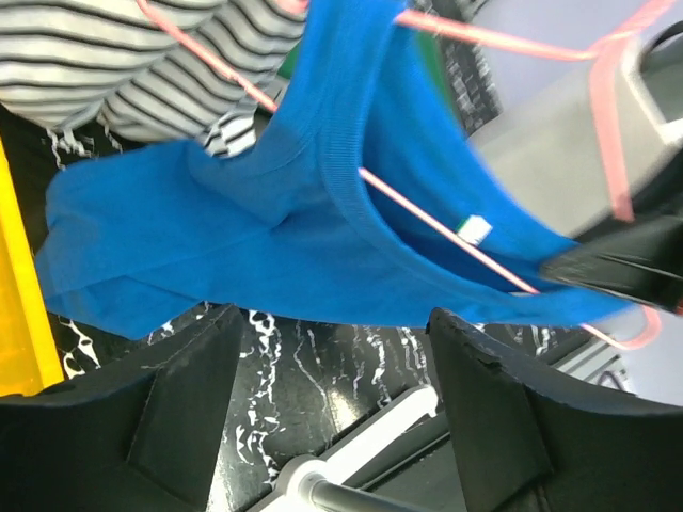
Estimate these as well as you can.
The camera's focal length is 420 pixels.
Suppose a robot drags the striped garment seen at (x=81, y=61) a little to the right. Relative to the image, is that toward the centre or away from the centre?
Toward the centre
If the yellow tray seen at (x=36, y=341) were pushed a little toward the left edge of the frame, would it get farther from the centre?
Yes
